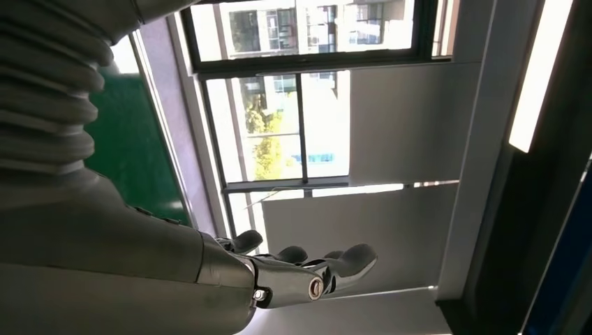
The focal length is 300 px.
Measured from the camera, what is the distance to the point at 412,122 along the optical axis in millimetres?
2472

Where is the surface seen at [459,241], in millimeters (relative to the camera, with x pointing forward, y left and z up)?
(2771, -1521, -653)

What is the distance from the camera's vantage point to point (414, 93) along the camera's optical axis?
238.6 cm

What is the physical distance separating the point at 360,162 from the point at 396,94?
632 mm

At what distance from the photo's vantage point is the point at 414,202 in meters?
2.74

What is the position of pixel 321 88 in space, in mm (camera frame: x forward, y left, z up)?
(2551, -224, 701)

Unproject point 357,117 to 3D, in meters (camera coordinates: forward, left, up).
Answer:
(2.486, -0.518, 0.446)

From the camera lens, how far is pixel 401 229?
9.319ft

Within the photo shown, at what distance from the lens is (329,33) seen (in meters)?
2.36

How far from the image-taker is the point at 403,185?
269.8cm

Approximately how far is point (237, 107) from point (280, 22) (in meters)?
0.79

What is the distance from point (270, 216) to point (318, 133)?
0.90m

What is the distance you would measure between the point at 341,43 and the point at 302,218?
61.52 inches

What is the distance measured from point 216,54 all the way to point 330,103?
1035 mm

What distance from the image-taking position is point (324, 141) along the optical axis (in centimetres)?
273.5

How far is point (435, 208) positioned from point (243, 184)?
5.935ft

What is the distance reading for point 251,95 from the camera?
2.61 m

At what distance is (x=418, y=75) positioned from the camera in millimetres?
2334
